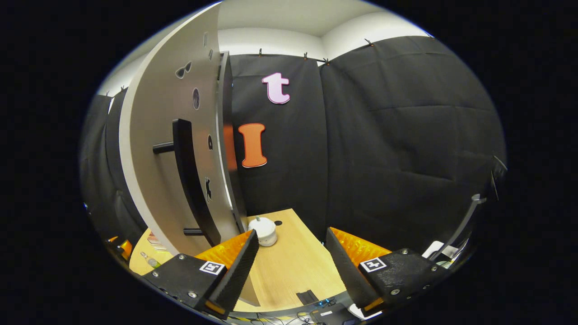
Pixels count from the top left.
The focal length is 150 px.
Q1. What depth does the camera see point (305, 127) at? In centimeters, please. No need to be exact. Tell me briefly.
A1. The depth of point (305, 127) is 39 centimeters.

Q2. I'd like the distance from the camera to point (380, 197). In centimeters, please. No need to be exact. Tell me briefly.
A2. Measured from the camera, point (380, 197) is 28 centimeters away.

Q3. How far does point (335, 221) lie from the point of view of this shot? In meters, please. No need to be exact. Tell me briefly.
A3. The distance between the lens and point (335, 221) is 0.43 meters.

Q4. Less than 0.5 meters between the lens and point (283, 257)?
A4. Yep

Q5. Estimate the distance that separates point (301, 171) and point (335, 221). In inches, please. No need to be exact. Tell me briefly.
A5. The actual distance between point (301, 171) and point (335, 221) is close to 9 inches.

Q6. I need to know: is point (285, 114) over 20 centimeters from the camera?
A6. Yep

